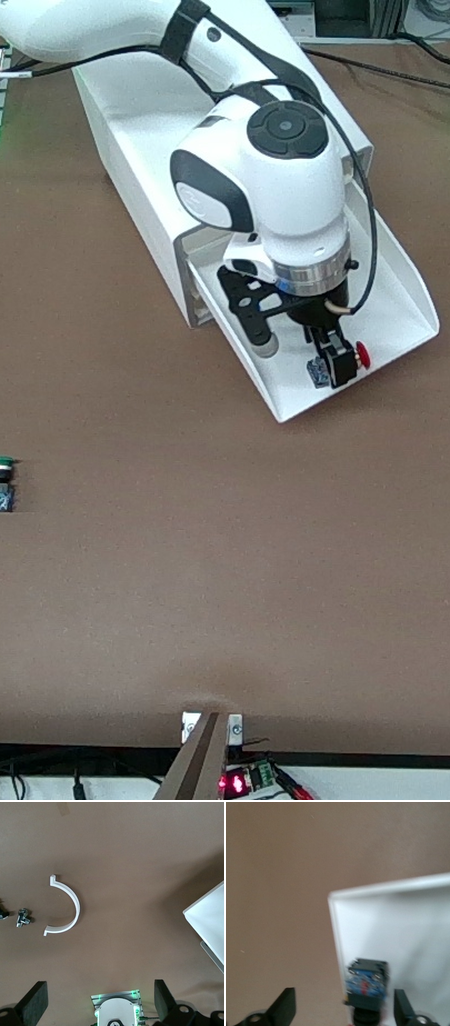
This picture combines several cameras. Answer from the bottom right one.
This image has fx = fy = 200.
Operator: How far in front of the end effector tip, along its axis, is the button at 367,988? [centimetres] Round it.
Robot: 2 centimetres
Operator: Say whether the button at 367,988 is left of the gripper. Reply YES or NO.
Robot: NO
